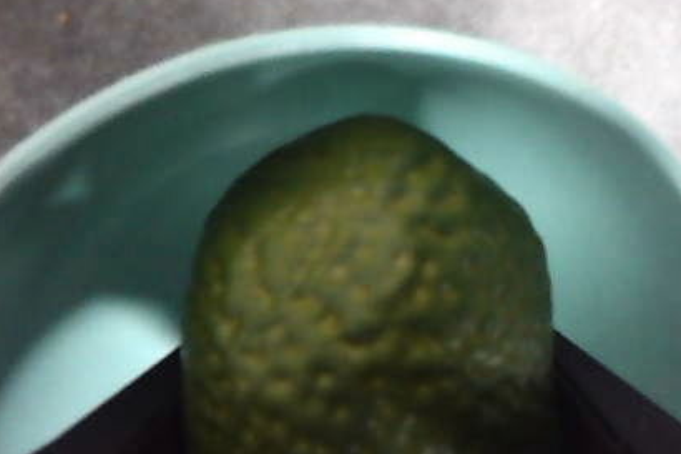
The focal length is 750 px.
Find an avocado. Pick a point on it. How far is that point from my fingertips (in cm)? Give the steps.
Where the fingertips would meet: pixel (382, 347), depth ≈ 12.3 cm
Avocado: pixel (369, 404), depth ≈ 7.9 cm
Ahead = object depth − fingertip depth = 7.9 − 12.3 = -4.4 cm
Right of the fingertips ≈ -0.2 cm
Down from the fingertips ≈ -0.5 cm
Total distance = √(ahead² + right² + down²) = √((-4.4)² + (-0.2)² + (-0.5)²) = 4.4 cm
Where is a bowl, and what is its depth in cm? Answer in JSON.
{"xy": [40, 296], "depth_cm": 13.9}
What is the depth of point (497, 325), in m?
0.09
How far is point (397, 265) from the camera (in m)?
0.08
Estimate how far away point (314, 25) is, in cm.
14.5
